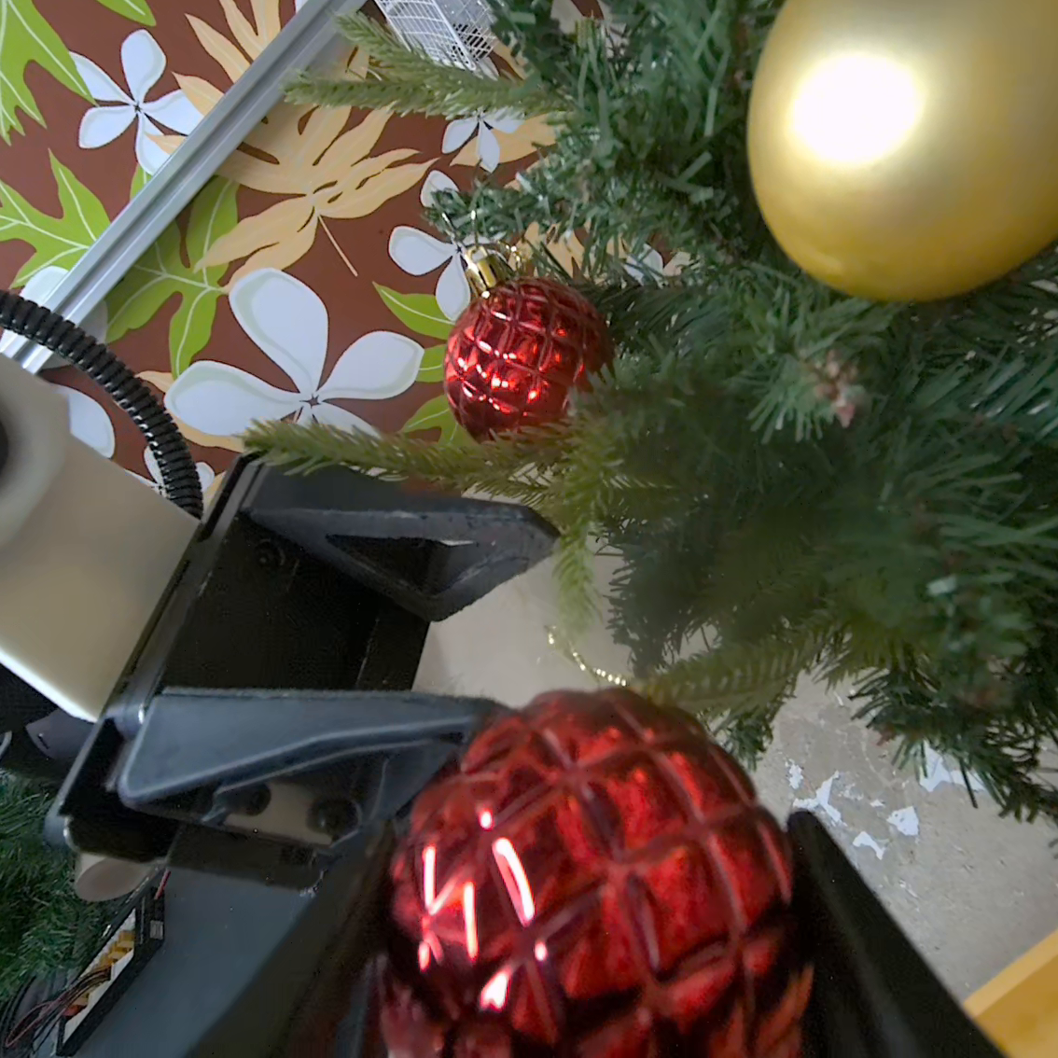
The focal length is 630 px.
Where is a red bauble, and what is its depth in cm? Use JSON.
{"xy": [528, 341], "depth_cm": 18.1}
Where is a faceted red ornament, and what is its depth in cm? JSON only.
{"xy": [591, 920], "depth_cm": 6.5}
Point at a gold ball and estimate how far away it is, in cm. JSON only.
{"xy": [957, 61], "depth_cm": 8.6}
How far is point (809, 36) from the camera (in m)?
0.10
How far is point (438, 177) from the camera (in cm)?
67.7
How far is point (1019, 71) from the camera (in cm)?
8.5
